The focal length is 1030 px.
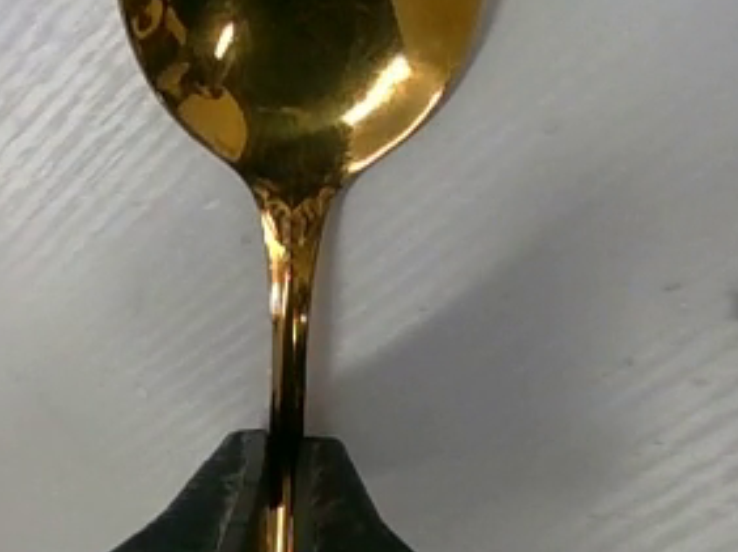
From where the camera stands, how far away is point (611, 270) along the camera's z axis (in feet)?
0.43

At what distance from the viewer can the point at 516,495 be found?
0.14m

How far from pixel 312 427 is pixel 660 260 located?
0.05 m

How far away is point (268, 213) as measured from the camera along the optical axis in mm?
131

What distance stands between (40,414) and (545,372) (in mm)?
77

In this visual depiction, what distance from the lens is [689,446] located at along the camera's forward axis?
138 mm

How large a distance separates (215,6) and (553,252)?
5.2cm

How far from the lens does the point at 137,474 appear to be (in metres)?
0.16

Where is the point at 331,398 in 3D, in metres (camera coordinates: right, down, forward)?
(-0.005, 0.018, 0.145)

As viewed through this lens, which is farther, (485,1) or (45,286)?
(45,286)

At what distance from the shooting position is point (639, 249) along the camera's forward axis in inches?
5.15

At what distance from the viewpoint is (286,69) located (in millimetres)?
122

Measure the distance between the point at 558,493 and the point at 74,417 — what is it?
0.07 metres

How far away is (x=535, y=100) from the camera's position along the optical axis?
12.7 cm

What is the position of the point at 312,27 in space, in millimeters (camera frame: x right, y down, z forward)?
(-7, -29, 121)

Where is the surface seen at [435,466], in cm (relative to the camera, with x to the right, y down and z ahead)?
(1.0, 2.7, 14.6)

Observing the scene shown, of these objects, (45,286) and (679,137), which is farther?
(45,286)

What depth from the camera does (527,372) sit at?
0.14 meters

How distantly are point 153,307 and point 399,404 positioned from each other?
3.8 centimetres

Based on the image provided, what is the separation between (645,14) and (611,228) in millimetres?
26
